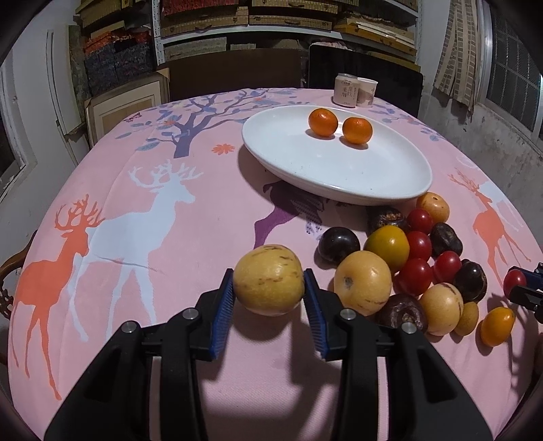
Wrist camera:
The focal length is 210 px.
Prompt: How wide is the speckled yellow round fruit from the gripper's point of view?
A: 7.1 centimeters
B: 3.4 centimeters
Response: B: 3.4 centimeters

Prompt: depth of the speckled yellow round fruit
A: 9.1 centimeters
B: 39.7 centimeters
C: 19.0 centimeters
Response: A: 9.1 centimeters

